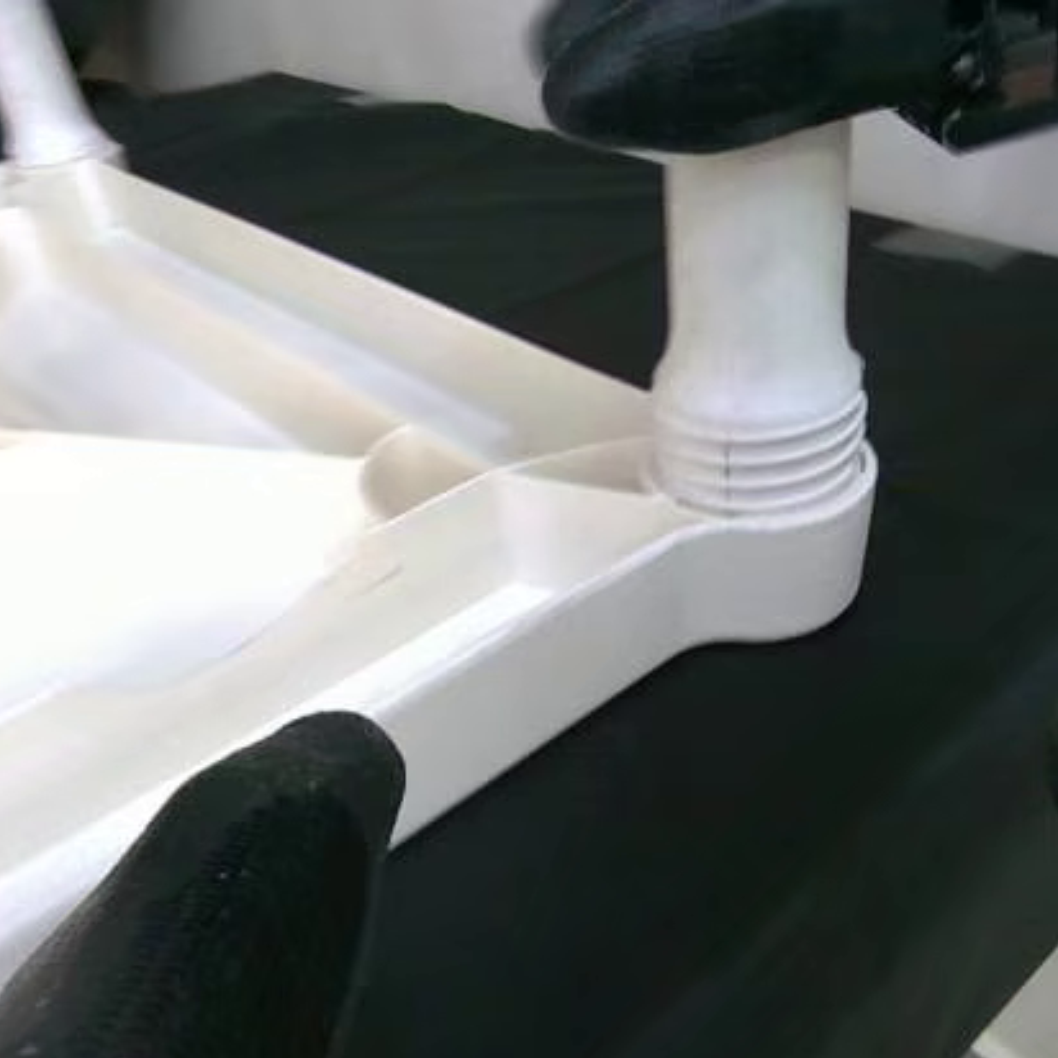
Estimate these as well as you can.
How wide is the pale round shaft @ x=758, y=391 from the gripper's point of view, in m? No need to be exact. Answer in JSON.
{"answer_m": 0.04}
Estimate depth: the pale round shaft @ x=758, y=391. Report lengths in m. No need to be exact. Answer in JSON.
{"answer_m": 0.21}
